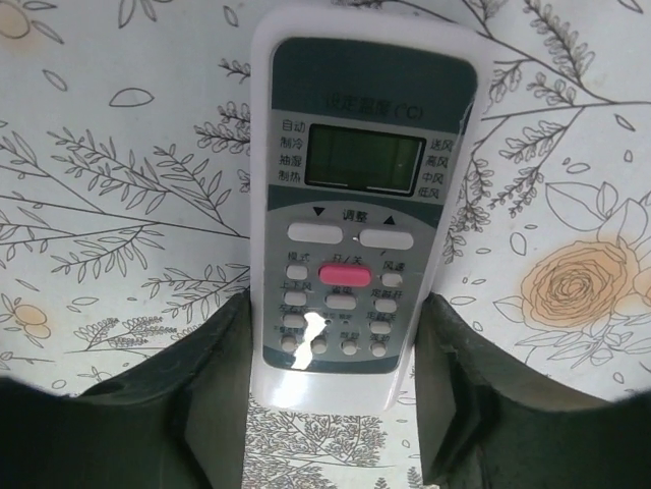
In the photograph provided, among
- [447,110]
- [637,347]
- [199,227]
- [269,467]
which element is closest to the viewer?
[269,467]

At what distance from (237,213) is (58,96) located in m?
0.05

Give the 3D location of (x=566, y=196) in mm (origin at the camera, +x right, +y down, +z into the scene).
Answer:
(72, -15, 128)

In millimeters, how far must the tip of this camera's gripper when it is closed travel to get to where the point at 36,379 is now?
128

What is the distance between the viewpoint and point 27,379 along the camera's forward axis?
17.7cm

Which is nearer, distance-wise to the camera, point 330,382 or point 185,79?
point 185,79

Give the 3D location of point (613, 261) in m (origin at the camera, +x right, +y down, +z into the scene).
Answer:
(0.097, 0.006, 0.141)

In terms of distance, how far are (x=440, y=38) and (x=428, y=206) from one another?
1.54 inches

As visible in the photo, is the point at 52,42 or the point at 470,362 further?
the point at 52,42

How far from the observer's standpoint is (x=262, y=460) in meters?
0.06

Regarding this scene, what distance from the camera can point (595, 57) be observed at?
0.349 ft

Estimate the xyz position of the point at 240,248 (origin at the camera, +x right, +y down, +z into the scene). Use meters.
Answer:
(-0.027, 0.001, 0.140)

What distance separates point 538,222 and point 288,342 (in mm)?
87

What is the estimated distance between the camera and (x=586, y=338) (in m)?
0.16

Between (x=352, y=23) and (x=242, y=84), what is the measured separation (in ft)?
0.12

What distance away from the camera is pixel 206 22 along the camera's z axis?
105 millimetres

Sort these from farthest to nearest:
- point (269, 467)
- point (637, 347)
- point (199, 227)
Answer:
point (637, 347) > point (199, 227) > point (269, 467)

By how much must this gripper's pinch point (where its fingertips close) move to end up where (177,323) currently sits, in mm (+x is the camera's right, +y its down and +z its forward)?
(-58, 8, 10)

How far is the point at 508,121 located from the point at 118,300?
137 millimetres

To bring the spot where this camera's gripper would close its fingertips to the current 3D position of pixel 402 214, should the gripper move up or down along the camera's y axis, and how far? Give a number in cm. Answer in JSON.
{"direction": "up", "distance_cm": 2.8}

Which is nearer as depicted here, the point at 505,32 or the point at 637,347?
the point at 505,32

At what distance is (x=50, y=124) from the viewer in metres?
0.12

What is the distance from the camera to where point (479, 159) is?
0.400 ft

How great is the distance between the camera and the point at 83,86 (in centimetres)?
11.3

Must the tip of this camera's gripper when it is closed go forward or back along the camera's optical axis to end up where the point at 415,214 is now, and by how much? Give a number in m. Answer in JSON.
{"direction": "back", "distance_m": 0.037}

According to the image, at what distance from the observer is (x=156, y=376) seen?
8.2 cm

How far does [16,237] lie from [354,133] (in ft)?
0.37
